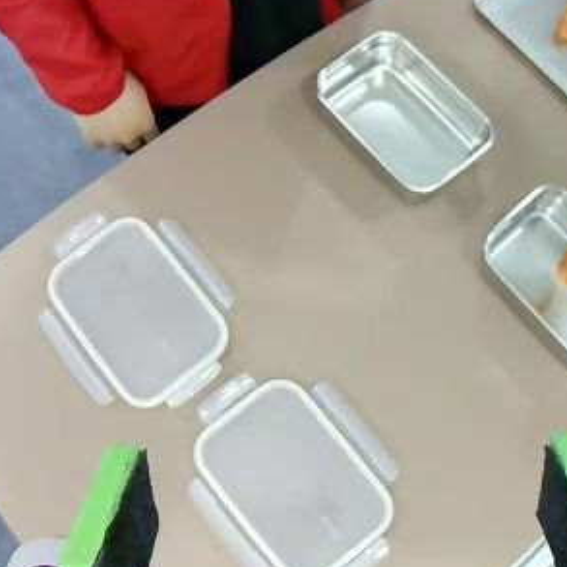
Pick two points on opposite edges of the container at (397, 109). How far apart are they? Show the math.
Physical span ≈ 18.5 cm
Edges: (343, 54), (459, 171)
Span in the image = √((459 - 343)² + (171 - 54)²) = 165 px
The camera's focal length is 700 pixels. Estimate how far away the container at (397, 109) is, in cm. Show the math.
Distance from the camera = focal length × physical span / span in the image = 700 × 18.5 / 165 = 78.5 cm
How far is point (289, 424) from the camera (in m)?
0.681
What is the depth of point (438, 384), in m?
0.705
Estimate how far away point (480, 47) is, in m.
0.838
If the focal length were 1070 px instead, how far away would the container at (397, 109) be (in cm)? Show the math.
Distance from the camera = focal length × physical span / span in the image = 1070 × 18.5 / 165 = 120.0 cm
